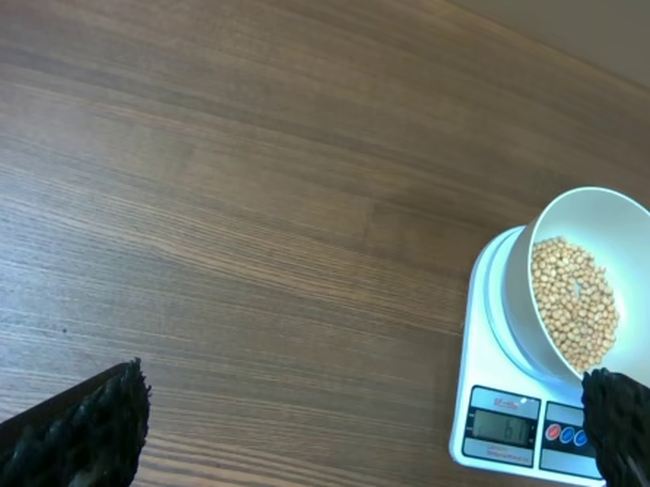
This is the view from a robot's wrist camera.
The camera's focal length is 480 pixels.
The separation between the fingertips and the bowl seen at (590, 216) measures 37 cm.
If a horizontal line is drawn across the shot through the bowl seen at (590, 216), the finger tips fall below it.
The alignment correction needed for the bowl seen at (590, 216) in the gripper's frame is 19 cm to the right and 10 cm down.
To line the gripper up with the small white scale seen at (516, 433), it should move 11 cm to the right and 25 cm down.
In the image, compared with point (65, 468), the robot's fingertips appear higher.
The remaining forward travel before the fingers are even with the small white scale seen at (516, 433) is 20 cm.
